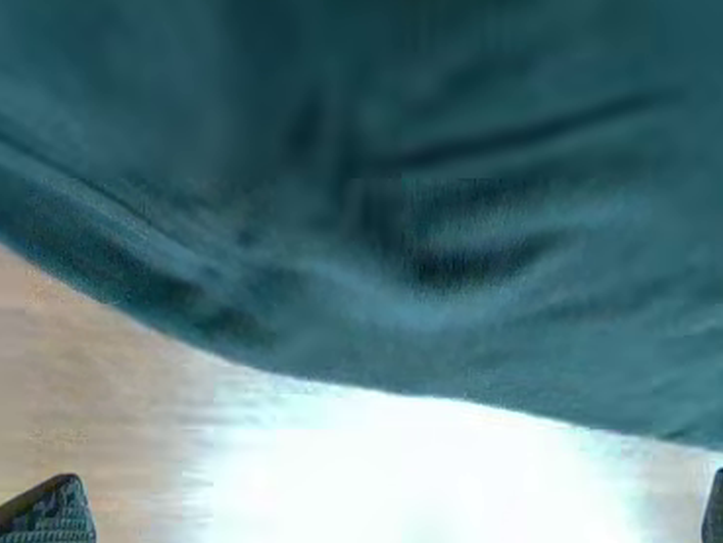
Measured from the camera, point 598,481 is 0.24 m away.
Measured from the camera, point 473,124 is 0.13 m away.
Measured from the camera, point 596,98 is 0.13 m away.
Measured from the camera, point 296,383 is 0.16 m away.
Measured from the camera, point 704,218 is 0.16 m away.
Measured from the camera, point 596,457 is 0.23 m away.
